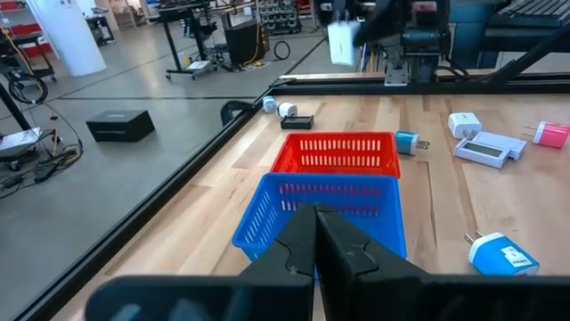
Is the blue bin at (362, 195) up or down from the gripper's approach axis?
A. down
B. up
A.
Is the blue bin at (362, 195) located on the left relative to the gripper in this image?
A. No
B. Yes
A.
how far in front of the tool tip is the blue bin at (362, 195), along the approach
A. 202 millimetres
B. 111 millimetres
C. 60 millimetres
A.
